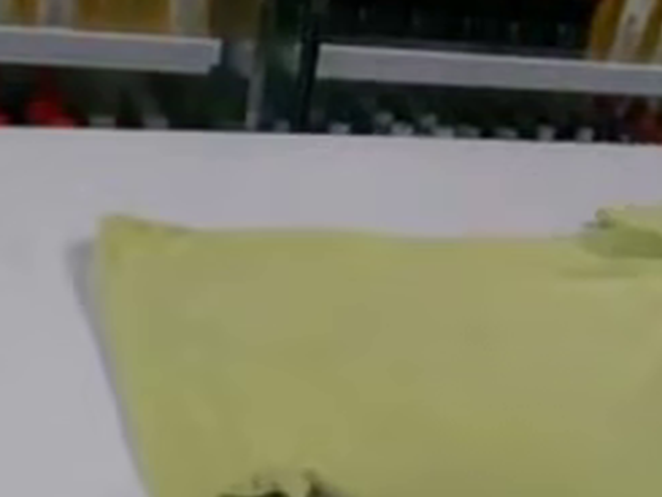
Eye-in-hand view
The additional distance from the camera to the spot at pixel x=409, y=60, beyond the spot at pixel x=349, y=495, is 84cm.
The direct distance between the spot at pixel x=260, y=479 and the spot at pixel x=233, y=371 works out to 5cm.
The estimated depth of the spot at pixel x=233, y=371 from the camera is 32cm.
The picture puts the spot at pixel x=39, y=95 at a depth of 109cm.
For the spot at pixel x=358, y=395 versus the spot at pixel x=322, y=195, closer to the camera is the spot at pixel x=358, y=395.
